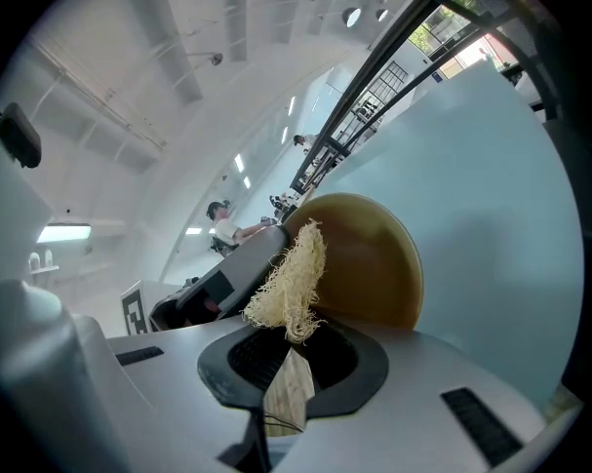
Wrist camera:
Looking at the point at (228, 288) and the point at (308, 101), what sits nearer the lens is the point at (228, 288).
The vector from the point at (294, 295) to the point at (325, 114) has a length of 259.0 inches.
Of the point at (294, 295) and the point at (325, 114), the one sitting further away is the point at (325, 114).
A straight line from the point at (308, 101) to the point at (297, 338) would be 262.8 inches long.
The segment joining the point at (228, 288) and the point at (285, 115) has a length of 246.8 inches.
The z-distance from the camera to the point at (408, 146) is 11.4 inches.
